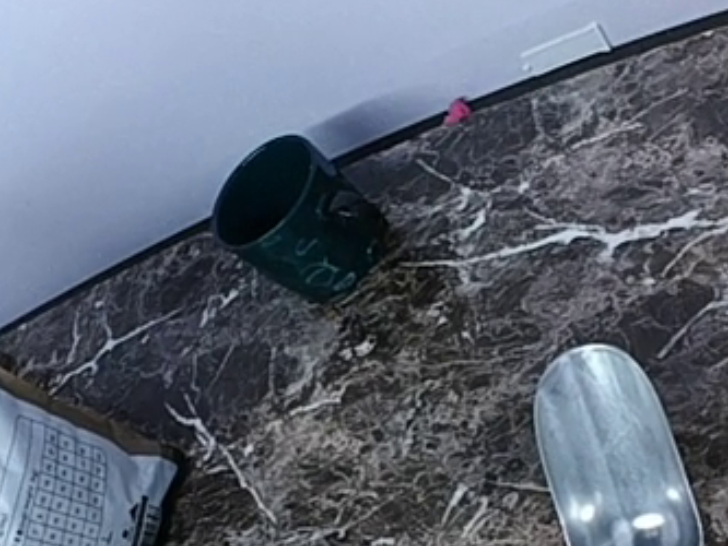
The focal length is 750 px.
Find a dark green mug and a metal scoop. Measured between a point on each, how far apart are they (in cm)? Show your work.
Dark green mug: at (307, 226), depth ~ 45.2 cm
Metal scoop: at (608, 450), depth ~ 30.8 cm
Offset across the image ~ 19.3 cm
Depth offset = 45.2 - 30.8 = 14.4 cm
Distance = sqrt(offset across the image**2 + depth offset**2) = sqrt(19.3**2 + 14.4**2) = 24.1 cm
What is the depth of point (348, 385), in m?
0.48
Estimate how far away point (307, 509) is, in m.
0.46
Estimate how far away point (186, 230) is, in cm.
69.0
